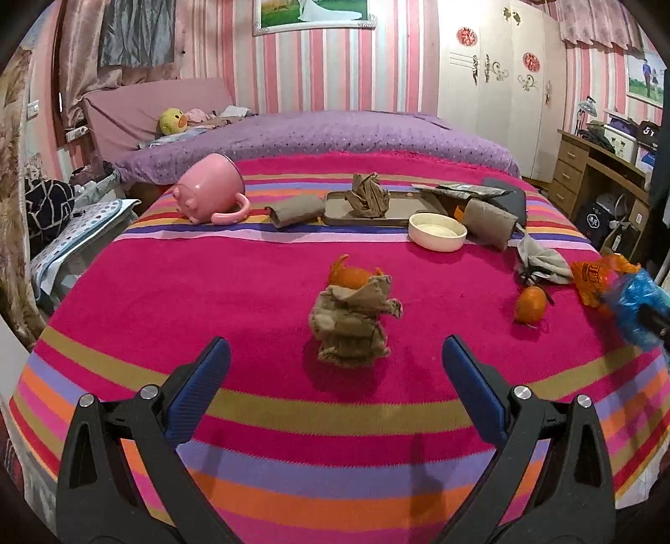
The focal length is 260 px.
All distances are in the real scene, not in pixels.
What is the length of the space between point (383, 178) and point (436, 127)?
3.935 feet

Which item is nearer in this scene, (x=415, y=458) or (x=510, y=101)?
(x=415, y=458)

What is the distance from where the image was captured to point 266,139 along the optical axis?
3.170 feet

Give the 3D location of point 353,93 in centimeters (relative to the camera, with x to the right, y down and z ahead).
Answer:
(20.1, -189.2, 236.8)

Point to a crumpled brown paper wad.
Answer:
(352, 324)

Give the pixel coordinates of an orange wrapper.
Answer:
[595,276]

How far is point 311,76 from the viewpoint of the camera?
89.17 inches

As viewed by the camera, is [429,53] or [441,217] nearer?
[441,217]

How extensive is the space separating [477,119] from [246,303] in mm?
2602

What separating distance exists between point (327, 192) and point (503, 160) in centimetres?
97.9

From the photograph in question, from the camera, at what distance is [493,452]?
0.093 m

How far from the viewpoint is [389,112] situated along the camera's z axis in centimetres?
221.6

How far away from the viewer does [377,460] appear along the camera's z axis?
0.101 metres

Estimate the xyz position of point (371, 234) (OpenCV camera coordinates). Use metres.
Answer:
(0.038, -0.033, 0.264)

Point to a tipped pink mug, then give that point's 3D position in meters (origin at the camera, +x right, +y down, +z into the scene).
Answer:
[210,191], at (-0.144, -0.087, 0.266)

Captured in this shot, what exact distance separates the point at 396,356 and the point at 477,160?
3.459ft

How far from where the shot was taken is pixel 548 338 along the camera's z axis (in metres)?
0.145

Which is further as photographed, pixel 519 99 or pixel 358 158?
pixel 519 99

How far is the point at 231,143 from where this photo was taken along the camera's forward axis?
967 mm

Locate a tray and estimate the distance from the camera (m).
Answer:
(402,209), 0.306 m

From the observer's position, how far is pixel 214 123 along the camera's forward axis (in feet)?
5.612

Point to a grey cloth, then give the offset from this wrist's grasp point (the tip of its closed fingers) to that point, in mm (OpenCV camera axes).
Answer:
(542,262), offset (203, -39, 62)

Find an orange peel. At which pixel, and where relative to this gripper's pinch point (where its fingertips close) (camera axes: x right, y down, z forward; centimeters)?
[352,274], offset (1.2, -2.9, 3.8)
